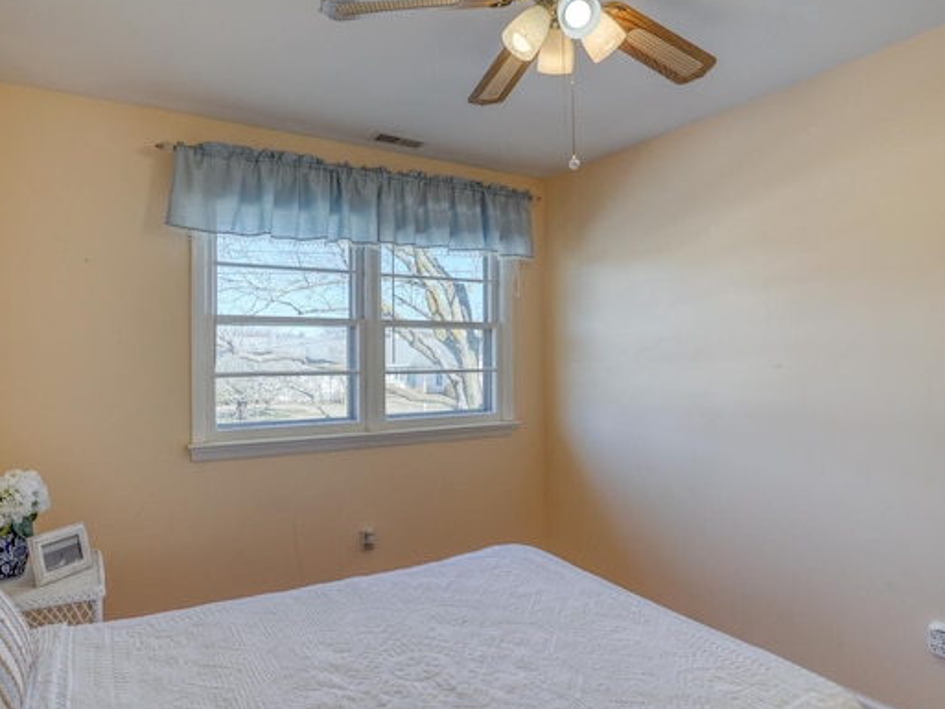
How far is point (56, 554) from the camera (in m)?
1.995
